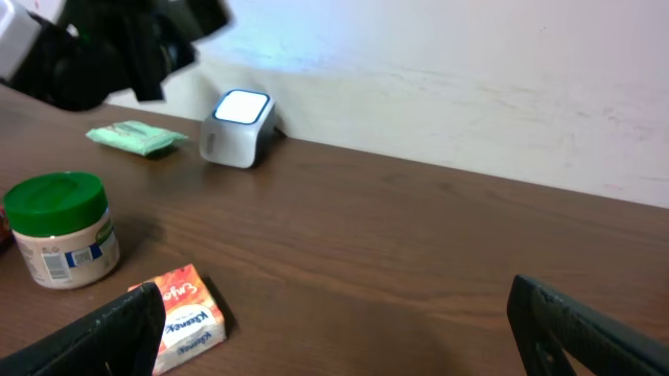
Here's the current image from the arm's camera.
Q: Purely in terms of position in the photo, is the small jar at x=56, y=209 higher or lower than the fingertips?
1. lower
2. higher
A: 2. higher
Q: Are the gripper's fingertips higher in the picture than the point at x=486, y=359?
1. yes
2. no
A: 1. yes
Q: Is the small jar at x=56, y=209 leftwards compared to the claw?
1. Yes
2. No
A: 1. Yes
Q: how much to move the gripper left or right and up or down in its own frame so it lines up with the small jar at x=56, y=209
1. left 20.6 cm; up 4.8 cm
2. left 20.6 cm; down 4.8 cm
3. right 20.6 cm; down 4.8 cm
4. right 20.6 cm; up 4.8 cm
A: 2. left 20.6 cm; down 4.8 cm
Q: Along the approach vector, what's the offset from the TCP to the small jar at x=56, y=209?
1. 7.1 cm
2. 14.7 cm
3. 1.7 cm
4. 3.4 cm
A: 2. 14.7 cm
